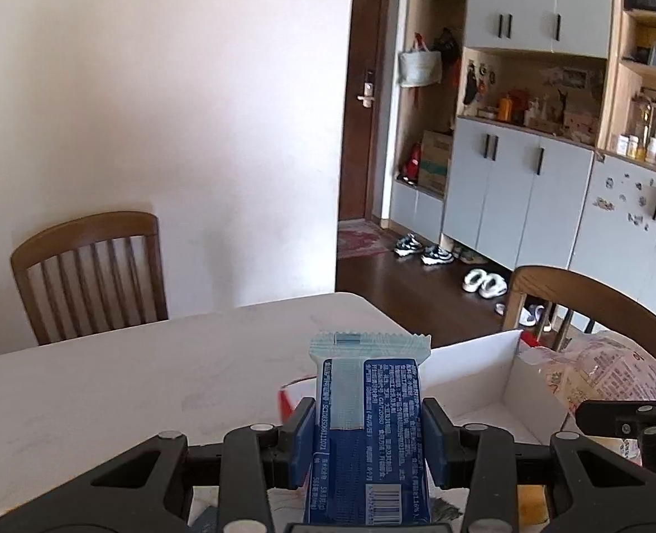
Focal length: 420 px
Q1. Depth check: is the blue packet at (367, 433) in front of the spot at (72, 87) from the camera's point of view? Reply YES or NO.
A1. YES

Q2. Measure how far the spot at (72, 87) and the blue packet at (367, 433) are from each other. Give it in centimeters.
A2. 118.2cm

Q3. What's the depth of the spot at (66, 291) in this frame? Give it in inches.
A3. 40.7in

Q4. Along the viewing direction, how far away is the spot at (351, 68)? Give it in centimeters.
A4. 284.5cm

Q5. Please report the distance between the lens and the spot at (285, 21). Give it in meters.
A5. 1.079m

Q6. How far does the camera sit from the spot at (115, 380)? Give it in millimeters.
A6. 495mm

